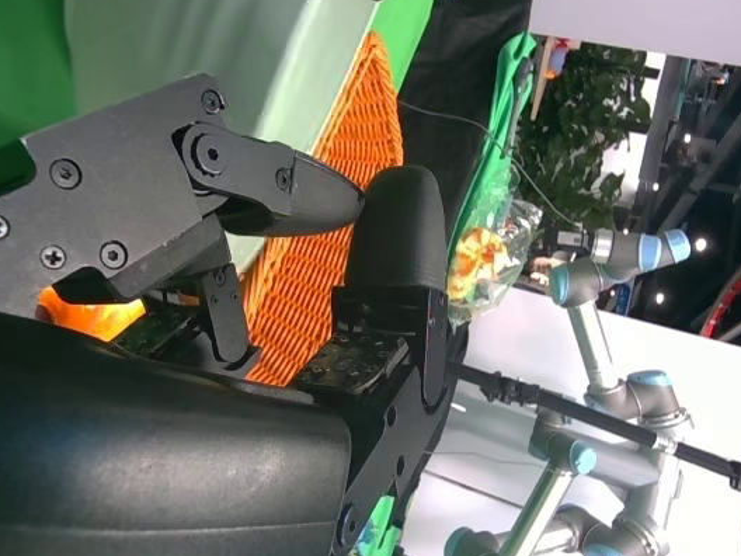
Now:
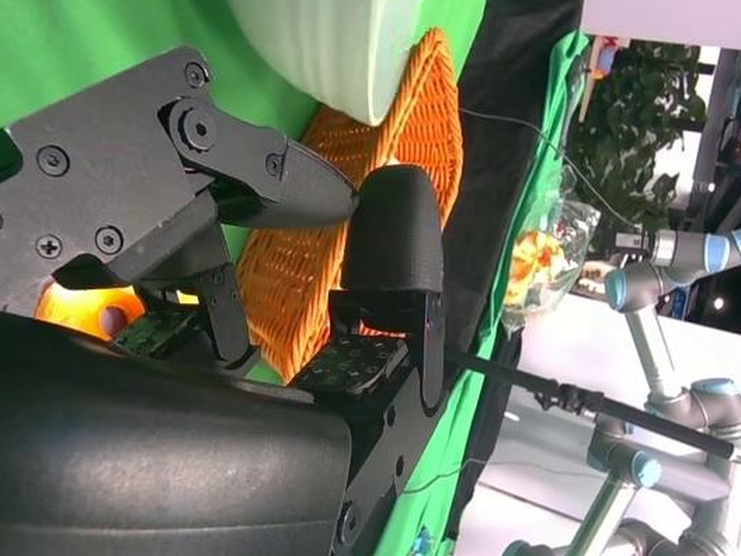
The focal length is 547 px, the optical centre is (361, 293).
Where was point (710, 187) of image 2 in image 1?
[655, 186]
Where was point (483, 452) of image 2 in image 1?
[432, 443]
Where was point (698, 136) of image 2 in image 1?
[643, 138]
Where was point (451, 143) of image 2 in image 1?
[390, 143]
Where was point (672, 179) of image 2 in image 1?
[618, 178]
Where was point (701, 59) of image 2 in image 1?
[647, 64]
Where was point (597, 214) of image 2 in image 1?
[539, 212]
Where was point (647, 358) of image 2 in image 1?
[587, 351]
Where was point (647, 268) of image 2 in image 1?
[589, 265]
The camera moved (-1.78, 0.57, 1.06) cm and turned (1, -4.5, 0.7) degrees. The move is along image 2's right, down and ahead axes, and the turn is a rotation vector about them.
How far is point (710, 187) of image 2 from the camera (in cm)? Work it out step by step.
Match in image 1: (655, 186)
Lens distortion: small
Without the rotation = (655, 186) rotated by (-1, 4.5, -0.7) degrees = (710, 187)
Parallax in x = 710 - 710 = 0 px, too small to triangulate
Depth ≈ 446.2 cm
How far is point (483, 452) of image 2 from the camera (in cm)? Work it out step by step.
Match in image 1: (432, 443)
Lens distortion: small
Without the rotation = (432, 443) rotated by (-1, 4.5, -0.7) degrees = (479, 454)
Parallax in x = 479 - 483 = -4 px, too small to triangulate
Depth ≈ 127.3 cm
